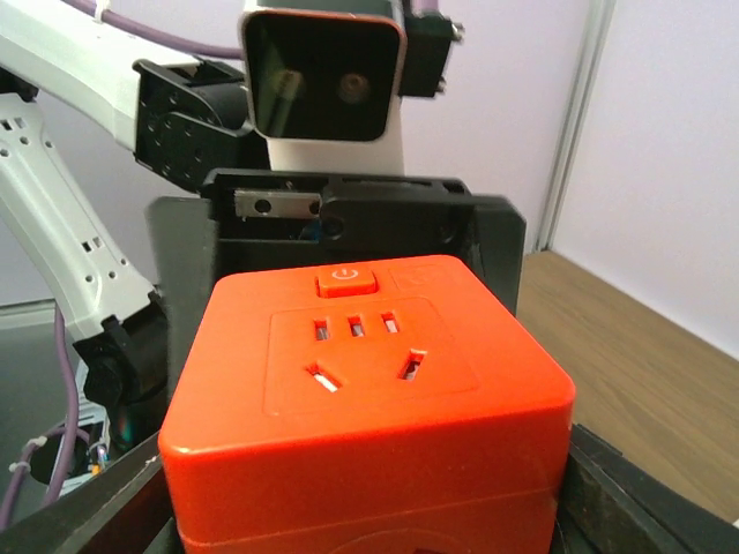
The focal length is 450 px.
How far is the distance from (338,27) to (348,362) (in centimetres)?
8.6

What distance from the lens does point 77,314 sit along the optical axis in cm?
36.7

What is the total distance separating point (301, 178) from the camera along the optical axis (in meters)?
0.166

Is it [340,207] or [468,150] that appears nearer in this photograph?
[340,207]

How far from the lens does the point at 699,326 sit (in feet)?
2.231

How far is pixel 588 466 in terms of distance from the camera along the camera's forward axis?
2.61 inches

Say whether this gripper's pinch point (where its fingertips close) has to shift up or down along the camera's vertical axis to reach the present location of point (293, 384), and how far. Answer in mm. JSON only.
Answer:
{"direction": "up", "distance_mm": 17}

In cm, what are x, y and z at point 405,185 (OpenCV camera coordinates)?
(1.3, -3.5, 16.7)

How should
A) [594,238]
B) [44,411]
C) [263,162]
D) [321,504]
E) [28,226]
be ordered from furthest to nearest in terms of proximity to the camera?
[594,238], [44,411], [28,226], [263,162], [321,504]

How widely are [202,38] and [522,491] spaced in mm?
634

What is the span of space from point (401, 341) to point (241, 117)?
0.655 feet

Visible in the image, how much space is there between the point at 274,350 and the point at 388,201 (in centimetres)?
9.1

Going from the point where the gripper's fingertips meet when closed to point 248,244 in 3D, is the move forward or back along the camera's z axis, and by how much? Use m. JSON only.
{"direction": "forward", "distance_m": 0.066}

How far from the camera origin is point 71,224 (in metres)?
0.357

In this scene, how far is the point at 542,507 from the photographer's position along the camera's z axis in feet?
0.228

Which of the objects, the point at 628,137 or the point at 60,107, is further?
the point at 628,137

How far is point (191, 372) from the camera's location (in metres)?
0.069

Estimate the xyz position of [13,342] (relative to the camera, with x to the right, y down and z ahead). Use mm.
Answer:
(-477, 85, 596)

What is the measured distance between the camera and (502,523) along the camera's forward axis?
0.069 m

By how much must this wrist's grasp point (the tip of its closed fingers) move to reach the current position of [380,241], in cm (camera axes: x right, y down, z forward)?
(0.3, -4.6, 6.7)

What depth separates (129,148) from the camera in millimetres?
262

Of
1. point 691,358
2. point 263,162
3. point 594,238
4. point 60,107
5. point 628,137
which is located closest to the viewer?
point 263,162

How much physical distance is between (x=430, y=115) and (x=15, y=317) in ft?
2.259

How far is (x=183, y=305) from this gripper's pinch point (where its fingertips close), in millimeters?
66

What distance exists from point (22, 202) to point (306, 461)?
1.266 feet

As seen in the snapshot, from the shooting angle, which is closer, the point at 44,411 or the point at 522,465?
the point at 522,465

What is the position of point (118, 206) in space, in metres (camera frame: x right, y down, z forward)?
(-0.361, -0.104, 0.640)
